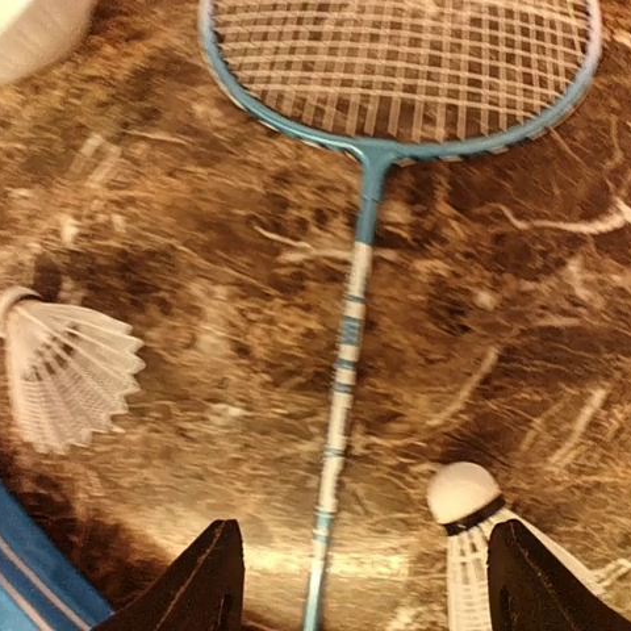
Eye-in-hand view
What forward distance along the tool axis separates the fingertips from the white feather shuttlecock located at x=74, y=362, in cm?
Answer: 9.4 centimetres
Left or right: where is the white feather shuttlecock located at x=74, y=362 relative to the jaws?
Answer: Left
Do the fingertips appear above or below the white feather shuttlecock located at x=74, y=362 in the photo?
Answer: Below
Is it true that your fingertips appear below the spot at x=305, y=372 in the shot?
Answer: Yes
